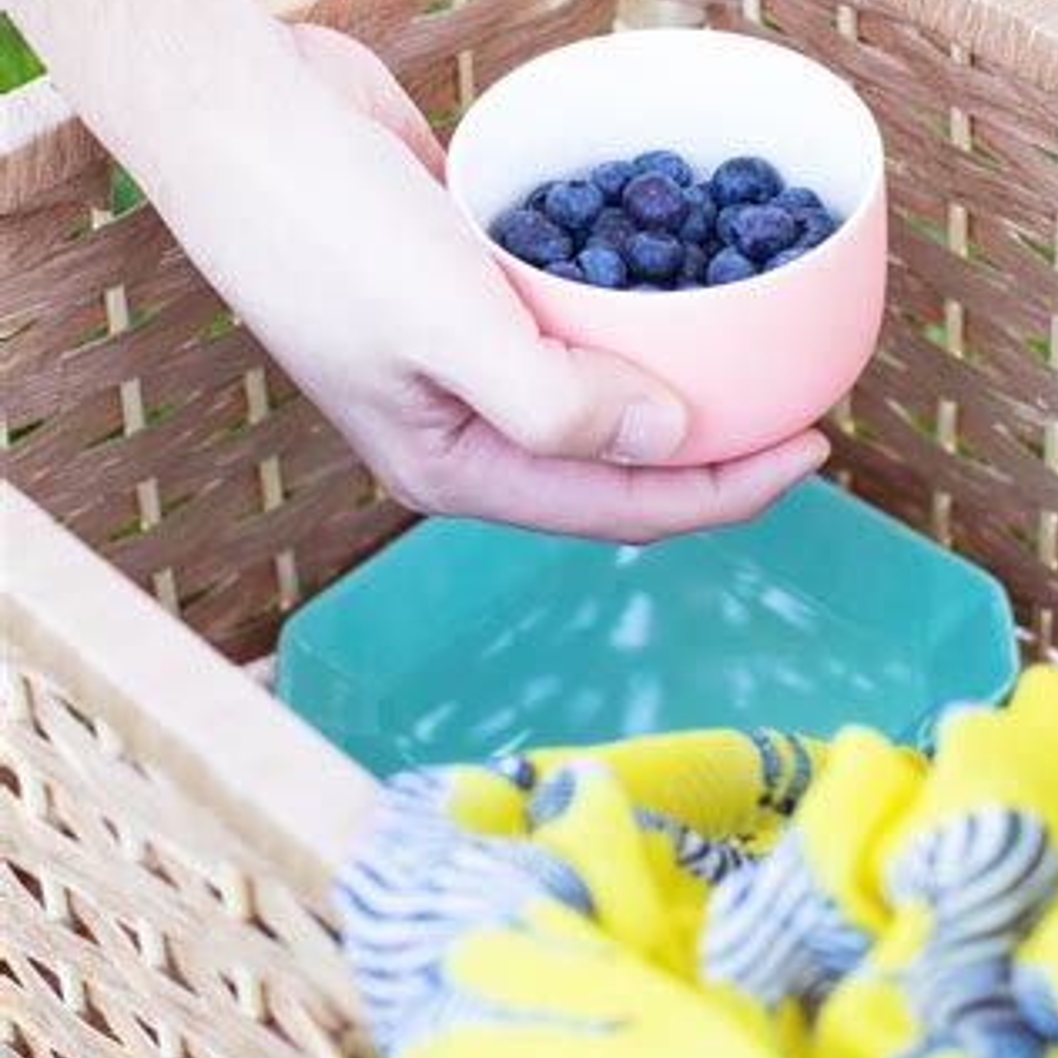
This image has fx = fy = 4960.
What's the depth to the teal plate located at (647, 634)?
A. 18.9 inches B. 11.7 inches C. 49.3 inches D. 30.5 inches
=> C. 49.3 inches
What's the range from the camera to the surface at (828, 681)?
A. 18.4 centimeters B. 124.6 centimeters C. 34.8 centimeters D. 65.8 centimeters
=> B. 124.6 centimeters
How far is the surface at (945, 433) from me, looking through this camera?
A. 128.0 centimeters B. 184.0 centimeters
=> A. 128.0 centimeters
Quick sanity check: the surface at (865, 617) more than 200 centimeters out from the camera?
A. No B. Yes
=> A. No
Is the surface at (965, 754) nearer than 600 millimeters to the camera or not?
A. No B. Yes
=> A. No
